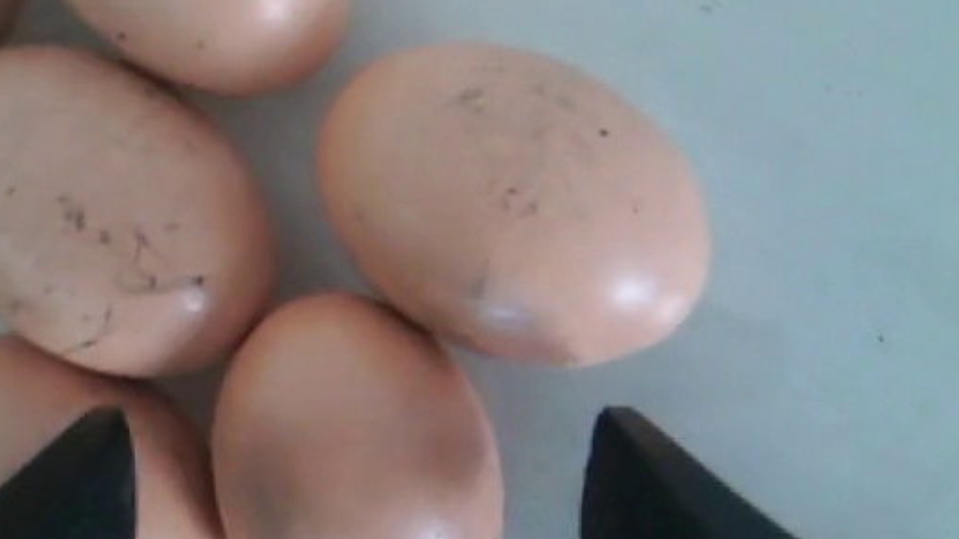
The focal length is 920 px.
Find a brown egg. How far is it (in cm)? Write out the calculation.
Position in the image: (359, 481)
Edge pixels: (222, 511), (495, 451)
Apparent size = √((495 − 222)² + (511 − 451)²) = 280 px
Physical size ≈ 4.1 cm
Depth = focal length × physical size / apparent size = 920 × 4.1 / 280 = 13.5 cm
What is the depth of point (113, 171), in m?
0.13
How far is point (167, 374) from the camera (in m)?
0.14
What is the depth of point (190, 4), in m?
0.12
